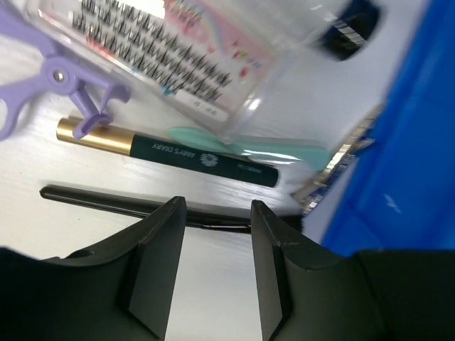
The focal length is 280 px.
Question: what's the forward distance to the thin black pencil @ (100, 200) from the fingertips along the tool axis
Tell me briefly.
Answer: Looks like 2 centimeters.

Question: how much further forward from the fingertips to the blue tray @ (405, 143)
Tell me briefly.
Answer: Something like 3 centimeters.

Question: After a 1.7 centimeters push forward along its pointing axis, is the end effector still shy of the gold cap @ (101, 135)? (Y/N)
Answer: Y

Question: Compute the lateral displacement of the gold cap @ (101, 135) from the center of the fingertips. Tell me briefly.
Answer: 6 centimeters left to line up with the gold cap @ (101, 135).

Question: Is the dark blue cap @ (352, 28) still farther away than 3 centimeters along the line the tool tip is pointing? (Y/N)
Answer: Y

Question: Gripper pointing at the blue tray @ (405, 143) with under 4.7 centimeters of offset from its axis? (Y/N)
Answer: N

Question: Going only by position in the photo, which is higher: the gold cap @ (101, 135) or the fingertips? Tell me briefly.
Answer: The gold cap @ (101, 135) is higher in the photo.

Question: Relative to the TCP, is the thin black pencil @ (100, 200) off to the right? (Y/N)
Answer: N

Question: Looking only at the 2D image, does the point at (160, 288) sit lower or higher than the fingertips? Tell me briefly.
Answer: The point at (160, 288) is lower in the 2D image.

